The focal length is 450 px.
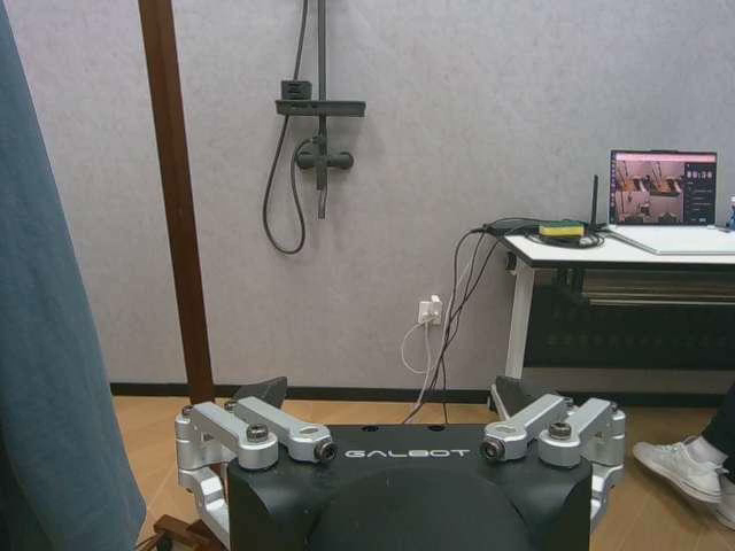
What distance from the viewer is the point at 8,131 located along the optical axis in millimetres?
343

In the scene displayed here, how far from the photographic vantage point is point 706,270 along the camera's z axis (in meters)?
1.105

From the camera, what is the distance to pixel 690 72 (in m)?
1.457

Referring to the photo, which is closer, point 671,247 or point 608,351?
point 671,247

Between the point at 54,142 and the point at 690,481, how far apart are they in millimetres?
2286

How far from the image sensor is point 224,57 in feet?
4.795

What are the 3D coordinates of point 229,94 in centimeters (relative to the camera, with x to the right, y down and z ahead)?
(-46.6, -62.4, 149.6)

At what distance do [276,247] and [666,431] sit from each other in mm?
1606

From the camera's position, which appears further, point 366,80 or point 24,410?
point 366,80

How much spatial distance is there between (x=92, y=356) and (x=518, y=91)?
1472 mm

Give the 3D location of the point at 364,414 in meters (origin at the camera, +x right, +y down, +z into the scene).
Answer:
(-0.018, 0.513, 1.746)

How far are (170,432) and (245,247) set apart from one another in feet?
2.389

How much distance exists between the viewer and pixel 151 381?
6.019 ft

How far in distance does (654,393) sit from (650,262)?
0.988m

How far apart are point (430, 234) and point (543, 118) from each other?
21.26 inches

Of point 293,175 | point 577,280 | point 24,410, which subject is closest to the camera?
point 24,410

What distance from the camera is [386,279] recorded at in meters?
1.684

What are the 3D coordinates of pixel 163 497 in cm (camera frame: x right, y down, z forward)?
(-62.2, 65.2, 135.7)

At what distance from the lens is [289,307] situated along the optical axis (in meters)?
1.722

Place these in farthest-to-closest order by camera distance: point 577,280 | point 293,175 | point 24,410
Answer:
point 293,175
point 577,280
point 24,410

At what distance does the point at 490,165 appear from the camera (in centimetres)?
155.6

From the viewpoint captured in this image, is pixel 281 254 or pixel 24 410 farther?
pixel 281 254

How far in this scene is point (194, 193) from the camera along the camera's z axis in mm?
1591
